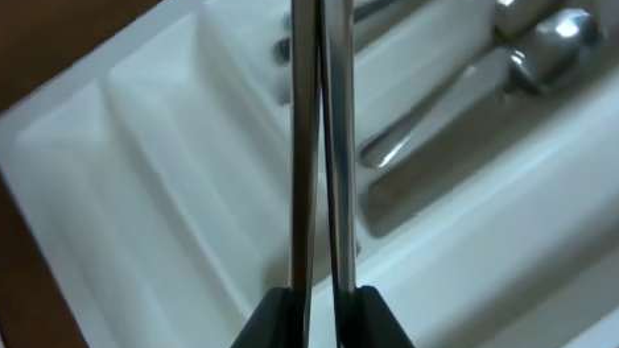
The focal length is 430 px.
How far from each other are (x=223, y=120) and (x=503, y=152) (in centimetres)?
20.3

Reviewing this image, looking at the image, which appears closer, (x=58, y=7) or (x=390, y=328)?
(x=390, y=328)

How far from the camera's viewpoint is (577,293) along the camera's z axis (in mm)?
253

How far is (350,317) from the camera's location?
0.290 ft

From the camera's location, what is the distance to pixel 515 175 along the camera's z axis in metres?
0.28

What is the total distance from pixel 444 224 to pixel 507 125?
0.273 feet

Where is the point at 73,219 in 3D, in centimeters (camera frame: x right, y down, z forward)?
(-16.3, 3.1, 30.3)

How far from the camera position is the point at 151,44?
30.1 centimetres

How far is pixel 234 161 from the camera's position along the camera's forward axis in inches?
12.65

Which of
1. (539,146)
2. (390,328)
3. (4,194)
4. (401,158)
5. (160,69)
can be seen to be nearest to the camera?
(390,328)

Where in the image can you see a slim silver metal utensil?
[338,117]

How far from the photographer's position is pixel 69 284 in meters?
0.28

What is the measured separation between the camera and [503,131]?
28.7 centimetres

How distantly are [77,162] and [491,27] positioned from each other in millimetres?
324

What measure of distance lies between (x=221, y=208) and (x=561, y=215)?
0.23m

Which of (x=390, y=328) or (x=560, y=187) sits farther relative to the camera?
(x=560, y=187)

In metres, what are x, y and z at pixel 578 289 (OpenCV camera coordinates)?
(0.165, 0.071, 0.256)

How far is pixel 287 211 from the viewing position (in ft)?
1.01
